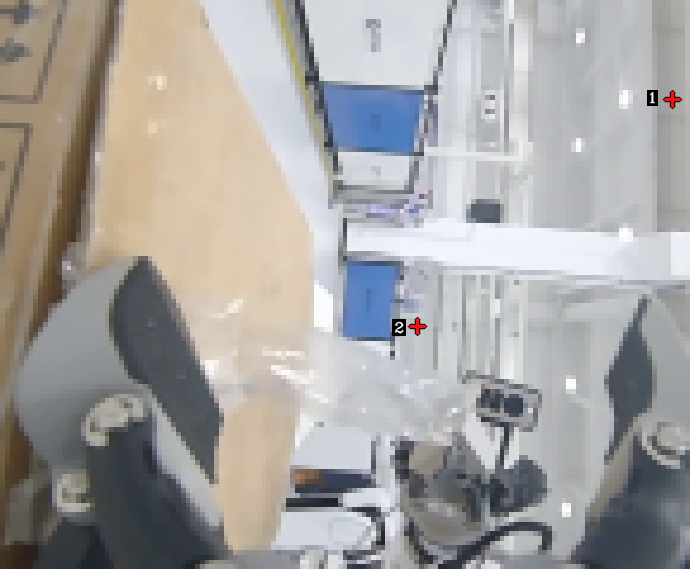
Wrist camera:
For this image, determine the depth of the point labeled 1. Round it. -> Roughly 16 feet.
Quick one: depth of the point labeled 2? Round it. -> It's 23 feet away.
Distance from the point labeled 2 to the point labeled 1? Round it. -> Best guess: 14 feet.
